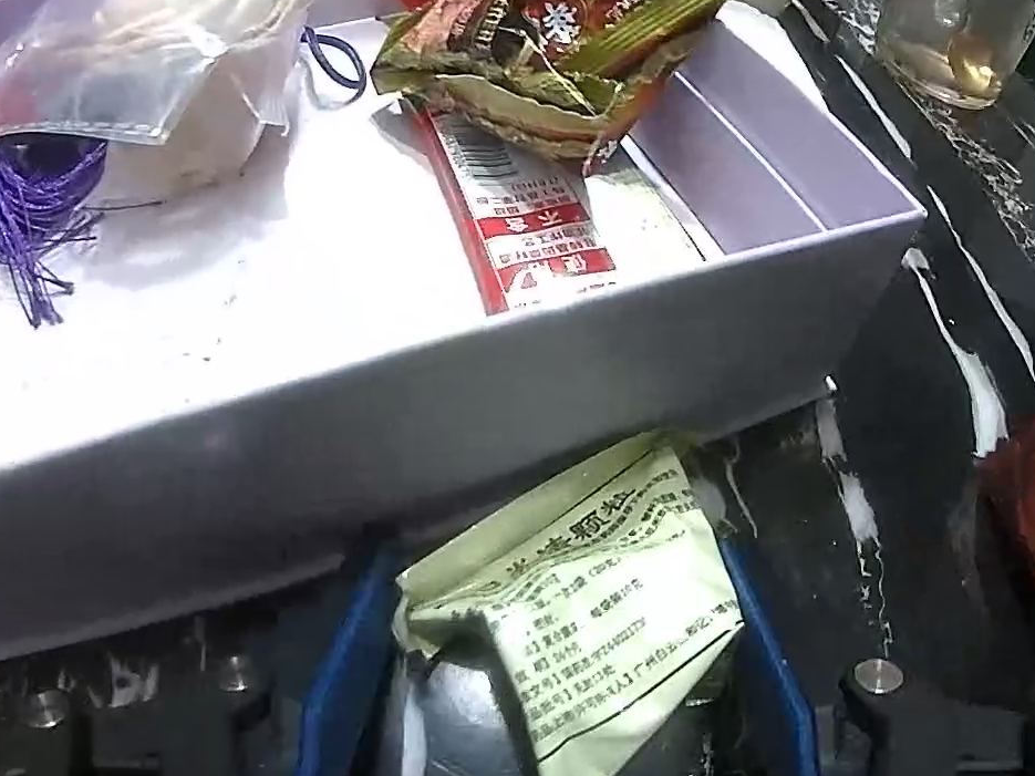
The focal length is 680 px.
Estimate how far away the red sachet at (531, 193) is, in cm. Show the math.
Real span ≈ 3.4 cm
Edges: (457, 221), (578, 177)
Span in pixels = sqrt((578 - 457)^2 + (221 - 177)^2) = 129 px
Distance = focal length * real span / span in pixels = 680 * 3.4 / 129 = 17.9 cm
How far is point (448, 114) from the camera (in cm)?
18.8
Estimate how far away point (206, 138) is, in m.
0.15
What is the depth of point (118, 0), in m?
0.13
